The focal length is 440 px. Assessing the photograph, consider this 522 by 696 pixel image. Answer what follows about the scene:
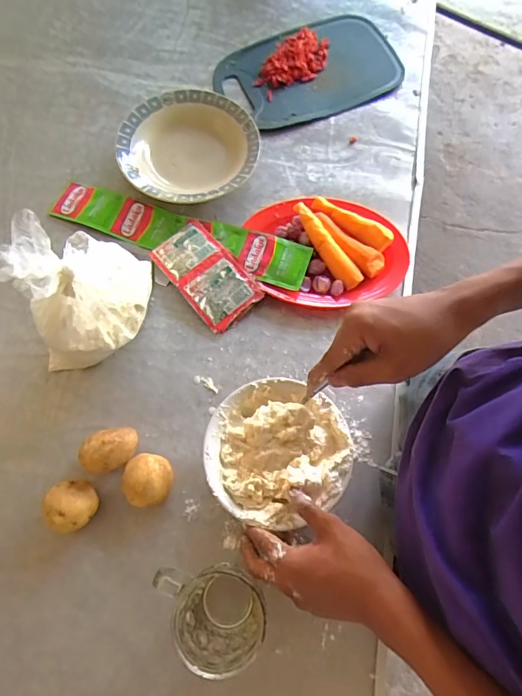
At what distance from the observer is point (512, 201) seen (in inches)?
60.14

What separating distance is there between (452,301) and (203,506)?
1.120 feet

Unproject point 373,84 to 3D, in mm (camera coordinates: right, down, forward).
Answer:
(178, -418, 700)

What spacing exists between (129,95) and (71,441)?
1.732ft

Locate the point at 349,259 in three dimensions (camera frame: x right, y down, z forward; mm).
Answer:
(116, -116, 580)

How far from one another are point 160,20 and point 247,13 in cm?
14.4

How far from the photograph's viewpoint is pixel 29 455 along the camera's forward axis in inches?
20.21

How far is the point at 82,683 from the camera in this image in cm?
44.3

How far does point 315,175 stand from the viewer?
0.66 meters

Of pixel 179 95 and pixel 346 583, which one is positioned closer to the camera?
pixel 346 583

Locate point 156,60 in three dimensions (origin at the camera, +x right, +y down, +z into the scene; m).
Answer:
(-0.166, -0.457, 0.701)

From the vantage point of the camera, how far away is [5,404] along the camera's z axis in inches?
20.84

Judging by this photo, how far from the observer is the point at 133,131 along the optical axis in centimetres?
62.5

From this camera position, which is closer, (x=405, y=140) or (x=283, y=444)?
(x=283, y=444)

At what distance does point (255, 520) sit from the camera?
1.446ft

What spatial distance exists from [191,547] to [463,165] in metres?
1.59

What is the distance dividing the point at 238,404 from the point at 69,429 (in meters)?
0.21

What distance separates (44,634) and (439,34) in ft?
6.68

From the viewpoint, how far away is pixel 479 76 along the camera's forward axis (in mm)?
1646

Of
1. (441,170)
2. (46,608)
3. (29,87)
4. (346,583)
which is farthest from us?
(441,170)

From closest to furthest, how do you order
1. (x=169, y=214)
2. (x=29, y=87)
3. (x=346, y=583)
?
(x=346, y=583) < (x=169, y=214) < (x=29, y=87)

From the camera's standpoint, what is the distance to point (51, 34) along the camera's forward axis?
714 mm

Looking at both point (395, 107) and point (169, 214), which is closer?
point (169, 214)
